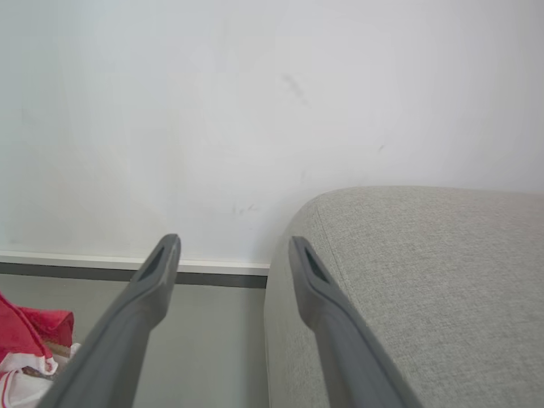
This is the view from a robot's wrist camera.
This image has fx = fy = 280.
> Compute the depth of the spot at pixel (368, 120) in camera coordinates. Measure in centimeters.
46.5
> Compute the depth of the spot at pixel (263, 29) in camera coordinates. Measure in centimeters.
38.9
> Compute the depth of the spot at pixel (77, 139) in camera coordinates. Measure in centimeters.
43.4
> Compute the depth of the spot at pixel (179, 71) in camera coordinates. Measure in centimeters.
40.3
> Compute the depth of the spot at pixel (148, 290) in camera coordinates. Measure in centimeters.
7.5
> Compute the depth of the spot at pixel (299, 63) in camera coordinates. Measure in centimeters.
41.5
